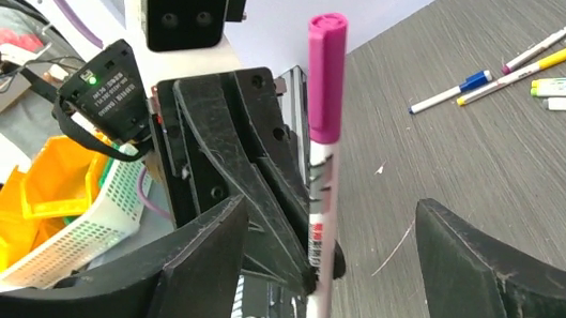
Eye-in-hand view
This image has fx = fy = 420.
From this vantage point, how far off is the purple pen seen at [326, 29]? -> Maybe 123mm.
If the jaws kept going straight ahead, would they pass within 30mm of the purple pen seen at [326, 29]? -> No.
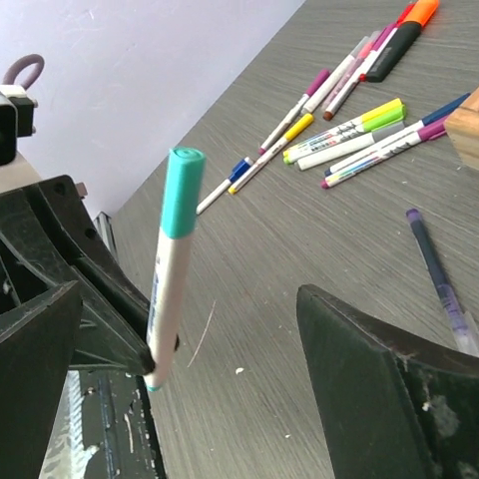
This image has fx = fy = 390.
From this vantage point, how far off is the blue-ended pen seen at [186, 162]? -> Maybe 127mm.
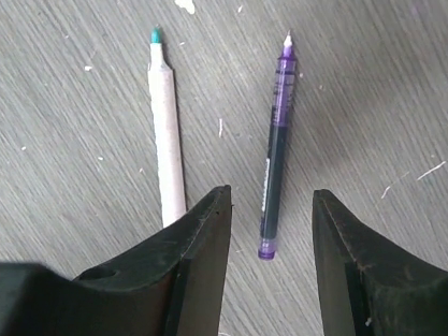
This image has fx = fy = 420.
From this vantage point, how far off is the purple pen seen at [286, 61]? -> Maybe 210mm.
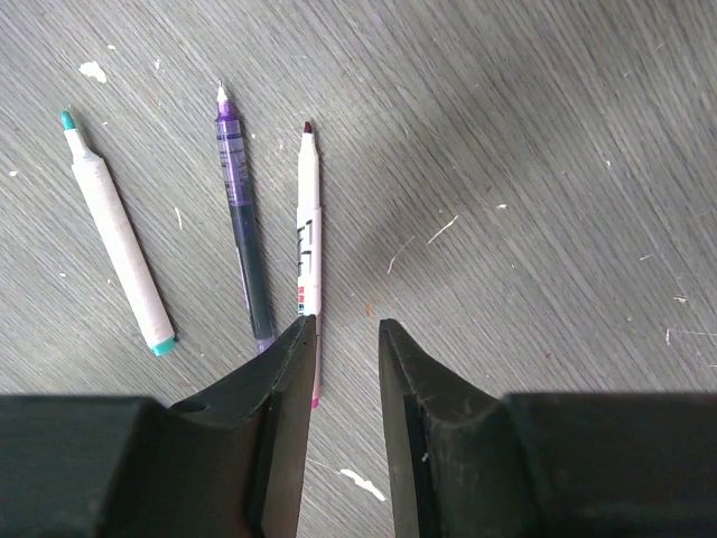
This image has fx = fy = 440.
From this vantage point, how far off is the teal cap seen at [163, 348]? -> Maybe 209mm.
